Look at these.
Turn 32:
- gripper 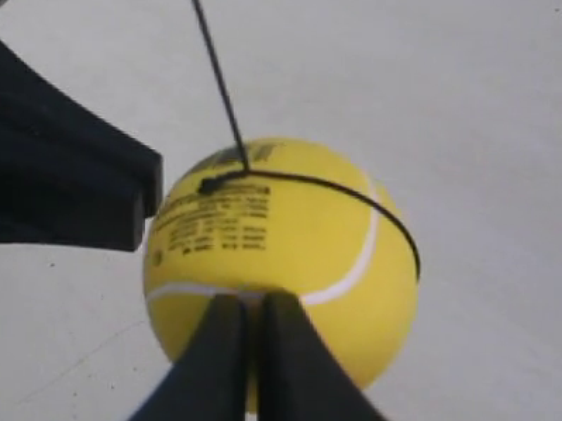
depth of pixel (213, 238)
0.119 m

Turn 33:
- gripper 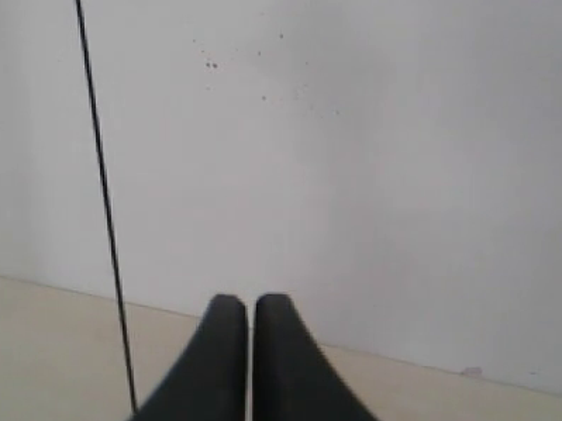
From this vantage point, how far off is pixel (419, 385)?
0.694 m

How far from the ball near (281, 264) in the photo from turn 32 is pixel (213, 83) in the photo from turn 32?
0.381 m

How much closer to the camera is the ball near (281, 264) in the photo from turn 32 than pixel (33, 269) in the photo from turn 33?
0.892 m

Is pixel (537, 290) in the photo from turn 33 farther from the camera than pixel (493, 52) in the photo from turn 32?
yes

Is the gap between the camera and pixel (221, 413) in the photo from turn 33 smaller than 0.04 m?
no

